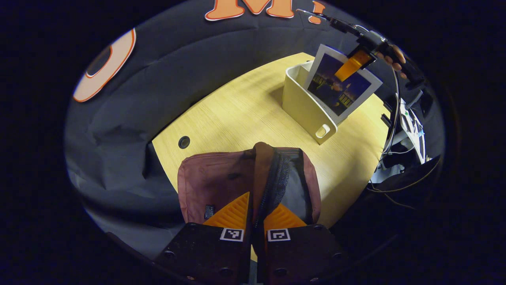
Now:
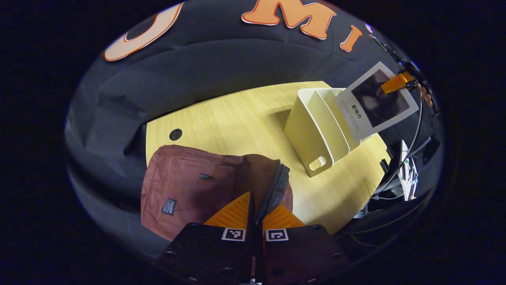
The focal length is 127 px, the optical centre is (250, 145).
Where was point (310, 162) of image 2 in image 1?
[315, 131]
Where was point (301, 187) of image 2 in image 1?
[314, 156]
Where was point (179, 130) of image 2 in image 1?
[186, 137]
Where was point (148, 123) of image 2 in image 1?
[153, 141]
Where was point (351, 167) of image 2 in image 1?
[355, 127]
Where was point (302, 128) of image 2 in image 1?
[299, 103]
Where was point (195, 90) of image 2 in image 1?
[186, 95]
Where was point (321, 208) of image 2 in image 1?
[338, 171]
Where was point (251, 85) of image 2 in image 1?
[235, 74]
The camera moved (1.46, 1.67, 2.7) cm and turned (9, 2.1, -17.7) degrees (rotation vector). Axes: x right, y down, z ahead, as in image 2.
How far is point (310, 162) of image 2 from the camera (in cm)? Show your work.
In image 1: (315, 131)
Lens distortion: too large to triangulate
Depth ≈ 36.2 cm
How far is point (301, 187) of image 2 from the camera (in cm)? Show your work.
In image 1: (314, 156)
Lens distortion: too large to triangulate
Depth ≈ 36.3 cm
